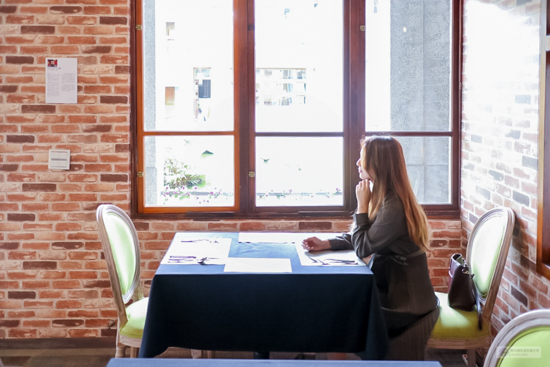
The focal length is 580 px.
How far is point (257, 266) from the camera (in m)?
2.592
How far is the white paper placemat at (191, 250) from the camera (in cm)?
285.0
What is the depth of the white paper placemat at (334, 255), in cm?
277.0
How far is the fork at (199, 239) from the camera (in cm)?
312.4
